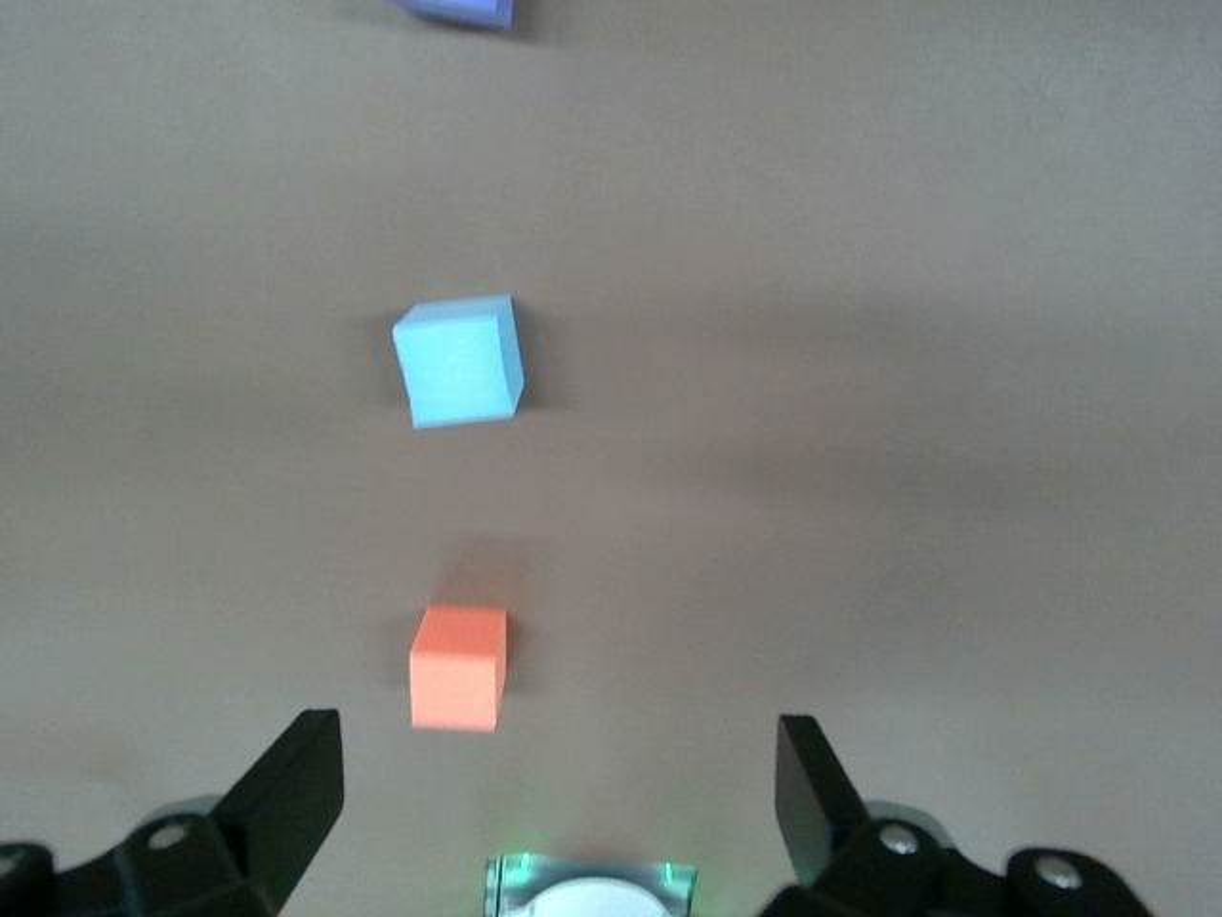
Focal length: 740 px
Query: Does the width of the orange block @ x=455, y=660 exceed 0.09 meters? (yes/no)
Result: no
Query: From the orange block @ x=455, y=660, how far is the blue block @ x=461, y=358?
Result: approx. 0.218 meters
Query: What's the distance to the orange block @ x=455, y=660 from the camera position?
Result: approx. 0.511 meters
